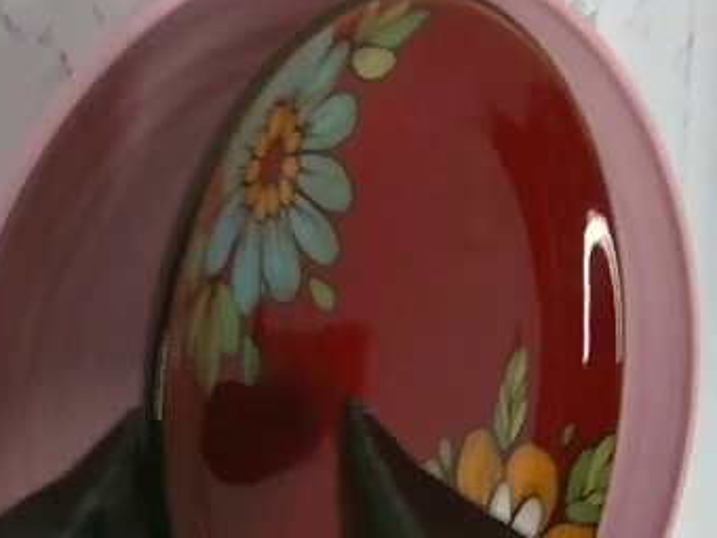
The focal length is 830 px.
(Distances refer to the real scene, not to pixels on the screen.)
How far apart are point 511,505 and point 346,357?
2.87 inches

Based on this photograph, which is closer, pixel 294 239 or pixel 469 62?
pixel 294 239

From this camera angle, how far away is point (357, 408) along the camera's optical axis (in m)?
0.138

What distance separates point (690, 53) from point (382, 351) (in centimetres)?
16.7

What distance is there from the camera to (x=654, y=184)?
216 mm

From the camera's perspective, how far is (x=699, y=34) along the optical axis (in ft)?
0.920

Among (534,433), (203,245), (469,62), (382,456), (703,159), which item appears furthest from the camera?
(703,159)

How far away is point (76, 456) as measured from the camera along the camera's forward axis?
0.154 meters

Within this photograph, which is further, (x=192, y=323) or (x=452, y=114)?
(x=452, y=114)

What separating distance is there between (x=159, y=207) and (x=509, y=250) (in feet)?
0.275

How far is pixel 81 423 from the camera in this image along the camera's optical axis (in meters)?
0.154

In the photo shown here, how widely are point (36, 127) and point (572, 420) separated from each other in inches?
5.84

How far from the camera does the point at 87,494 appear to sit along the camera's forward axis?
9.5 cm

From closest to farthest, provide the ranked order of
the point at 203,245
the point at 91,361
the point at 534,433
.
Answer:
the point at 203,245 → the point at 91,361 → the point at 534,433

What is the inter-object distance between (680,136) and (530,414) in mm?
117

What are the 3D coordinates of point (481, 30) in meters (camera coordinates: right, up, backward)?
(0.024, 0.048, -0.175)

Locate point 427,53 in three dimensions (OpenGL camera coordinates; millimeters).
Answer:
(13, 42, -169)

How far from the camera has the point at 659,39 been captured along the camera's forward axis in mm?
268

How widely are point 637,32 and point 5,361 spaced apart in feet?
0.678

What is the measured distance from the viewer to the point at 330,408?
0.162 m

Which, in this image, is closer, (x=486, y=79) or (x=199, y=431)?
(x=199, y=431)

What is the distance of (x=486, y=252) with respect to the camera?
0.194 meters

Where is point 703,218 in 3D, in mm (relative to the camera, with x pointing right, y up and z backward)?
(112, 16, -287)
